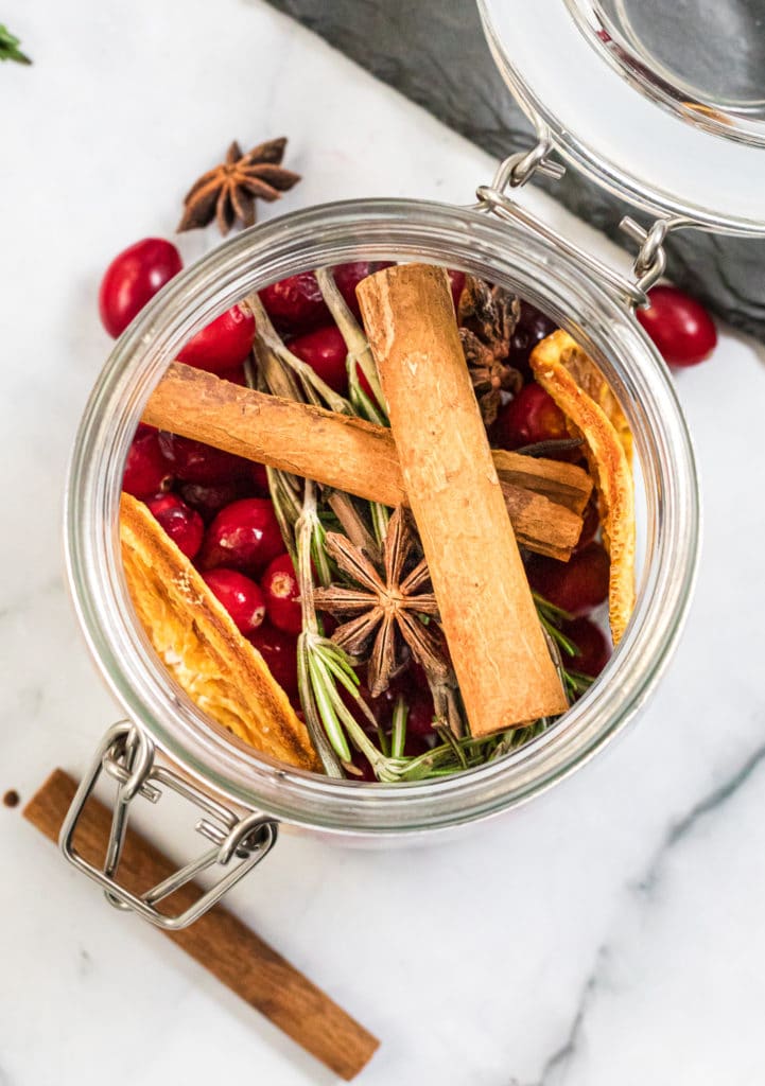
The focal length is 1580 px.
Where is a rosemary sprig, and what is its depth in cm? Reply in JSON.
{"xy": [350, 331], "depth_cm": 27.9}
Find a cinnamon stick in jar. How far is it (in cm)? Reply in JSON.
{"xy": [457, 502], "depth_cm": 26.5}
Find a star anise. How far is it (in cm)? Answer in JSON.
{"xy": [385, 603], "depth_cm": 26.9}
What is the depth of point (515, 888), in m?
0.317
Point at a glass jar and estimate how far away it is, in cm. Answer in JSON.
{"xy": [331, 249], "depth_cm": 26.9}
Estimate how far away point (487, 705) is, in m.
0.259
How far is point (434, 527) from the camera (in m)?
0.265
